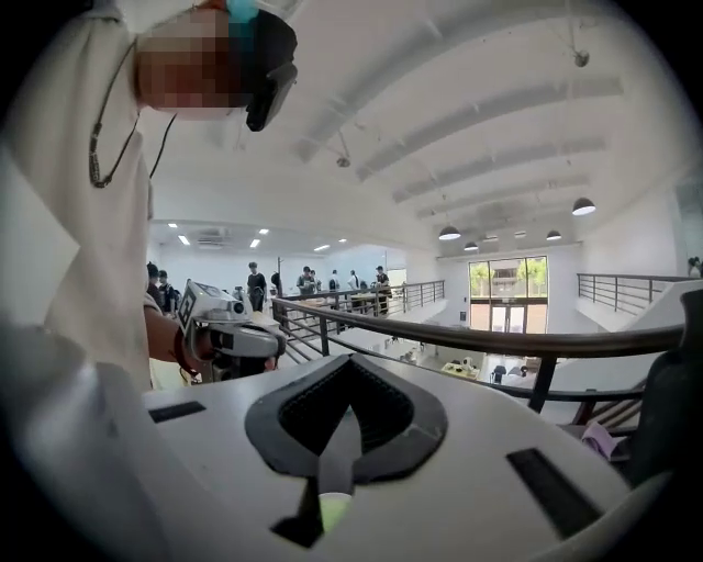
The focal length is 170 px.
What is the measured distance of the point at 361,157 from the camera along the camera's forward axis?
2.674 meters

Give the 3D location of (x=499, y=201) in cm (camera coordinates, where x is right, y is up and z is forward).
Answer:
(376.0, 190.9, 319.7)

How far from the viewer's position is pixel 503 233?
13.350ft

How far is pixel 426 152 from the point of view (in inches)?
96.03

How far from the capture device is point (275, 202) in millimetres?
2384

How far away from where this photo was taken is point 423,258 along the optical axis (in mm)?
5401

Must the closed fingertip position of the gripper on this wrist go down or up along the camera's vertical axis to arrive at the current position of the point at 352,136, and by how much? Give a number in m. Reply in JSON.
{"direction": "up", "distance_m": 2.234}

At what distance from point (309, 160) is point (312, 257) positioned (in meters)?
2.810

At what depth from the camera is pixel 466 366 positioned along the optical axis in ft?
10.606

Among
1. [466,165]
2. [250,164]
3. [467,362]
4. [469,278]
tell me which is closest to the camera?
[250,164]

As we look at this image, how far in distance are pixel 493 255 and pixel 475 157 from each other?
11.355 feet

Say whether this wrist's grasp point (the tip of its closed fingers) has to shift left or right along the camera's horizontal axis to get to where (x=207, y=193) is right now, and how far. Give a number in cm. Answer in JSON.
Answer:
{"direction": "left", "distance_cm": 198.9}

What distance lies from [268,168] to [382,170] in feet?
7.217

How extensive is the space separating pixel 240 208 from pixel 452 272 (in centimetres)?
626.2

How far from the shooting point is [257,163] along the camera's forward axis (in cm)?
205.4

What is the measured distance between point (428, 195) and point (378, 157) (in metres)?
1.841

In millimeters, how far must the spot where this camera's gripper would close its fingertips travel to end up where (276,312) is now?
2511

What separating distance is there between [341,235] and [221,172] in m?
2.324

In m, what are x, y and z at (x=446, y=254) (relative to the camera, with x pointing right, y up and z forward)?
(3.367, 0.782, 5.428)

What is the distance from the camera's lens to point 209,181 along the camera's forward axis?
66.43 inches

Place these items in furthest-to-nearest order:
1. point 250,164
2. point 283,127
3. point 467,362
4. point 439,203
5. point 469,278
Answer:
point 469,278 → point 439,203 → point 467,362 → point 250,164 → point 283,127

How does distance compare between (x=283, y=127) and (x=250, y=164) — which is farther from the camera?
(x=250, y=164)

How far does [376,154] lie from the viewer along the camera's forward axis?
8.486 ft

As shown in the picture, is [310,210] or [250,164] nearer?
[250,164]

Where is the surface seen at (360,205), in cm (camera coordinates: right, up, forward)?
(19.2, 154.3, 347.5)

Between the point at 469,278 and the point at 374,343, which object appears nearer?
the point at 374,343

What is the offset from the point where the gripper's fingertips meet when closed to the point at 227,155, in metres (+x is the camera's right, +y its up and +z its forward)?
(-1.782, 1.796, 1.630)
